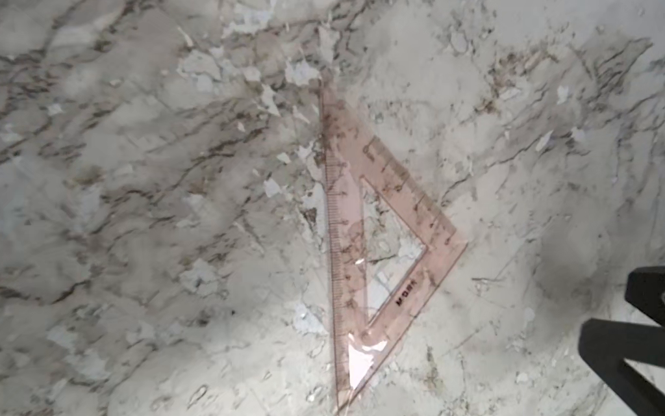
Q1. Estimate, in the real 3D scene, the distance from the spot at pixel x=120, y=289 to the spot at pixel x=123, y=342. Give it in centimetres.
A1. 1.7

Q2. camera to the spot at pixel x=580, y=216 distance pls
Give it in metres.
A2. 0.208

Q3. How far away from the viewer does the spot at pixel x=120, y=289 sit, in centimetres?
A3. 14.1

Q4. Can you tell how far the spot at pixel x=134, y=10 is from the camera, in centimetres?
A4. 14.3

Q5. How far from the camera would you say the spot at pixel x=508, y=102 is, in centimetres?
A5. 19.3

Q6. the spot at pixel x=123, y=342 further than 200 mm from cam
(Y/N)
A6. N

